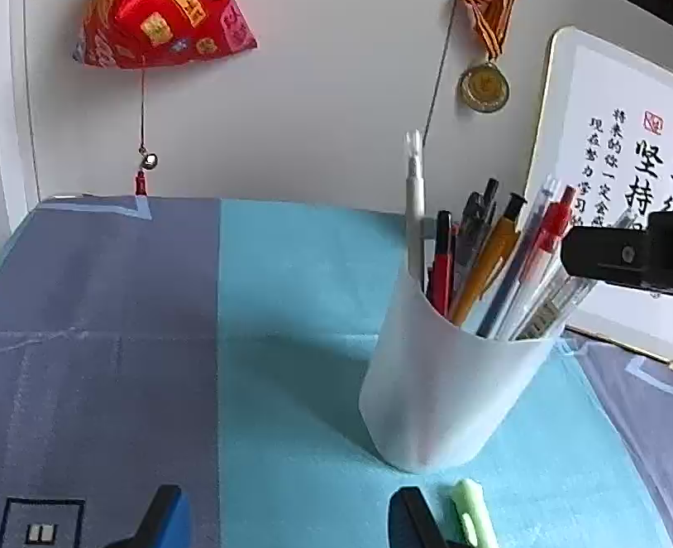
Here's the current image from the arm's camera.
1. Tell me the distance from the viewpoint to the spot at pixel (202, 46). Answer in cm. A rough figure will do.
50 cm.
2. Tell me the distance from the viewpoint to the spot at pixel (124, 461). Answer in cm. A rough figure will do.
21 cm.
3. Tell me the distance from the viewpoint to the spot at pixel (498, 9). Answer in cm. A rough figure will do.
55 cm.
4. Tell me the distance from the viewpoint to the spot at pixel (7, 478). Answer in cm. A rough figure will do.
19 cm.
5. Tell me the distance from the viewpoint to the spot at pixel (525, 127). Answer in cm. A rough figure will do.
65 cm.
